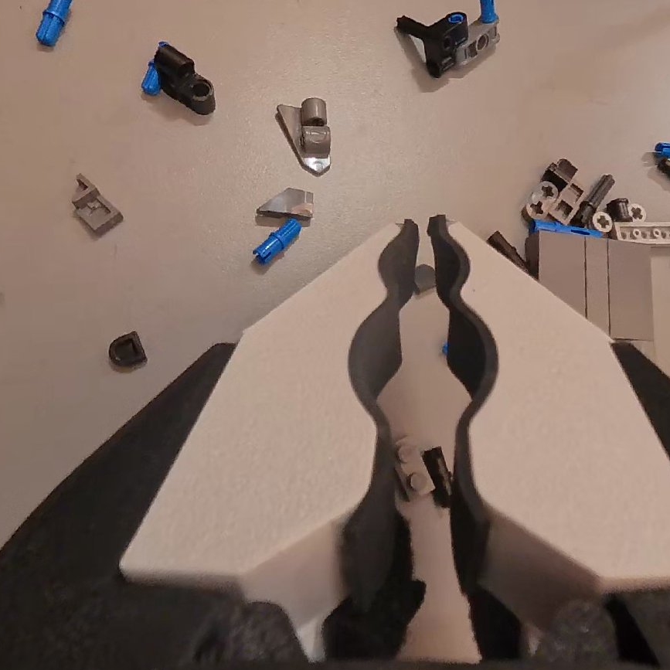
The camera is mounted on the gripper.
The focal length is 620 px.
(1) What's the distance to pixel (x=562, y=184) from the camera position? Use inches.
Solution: 7.6 inches
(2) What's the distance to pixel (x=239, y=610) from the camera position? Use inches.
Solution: 2.6 inches
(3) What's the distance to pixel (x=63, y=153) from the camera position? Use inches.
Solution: 7.1 inches
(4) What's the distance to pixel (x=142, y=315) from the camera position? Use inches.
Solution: 6.9 inches
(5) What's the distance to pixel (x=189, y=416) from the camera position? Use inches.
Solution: 3.4 inches
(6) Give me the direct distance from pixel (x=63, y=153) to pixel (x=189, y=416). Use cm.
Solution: 12.5 centimeters
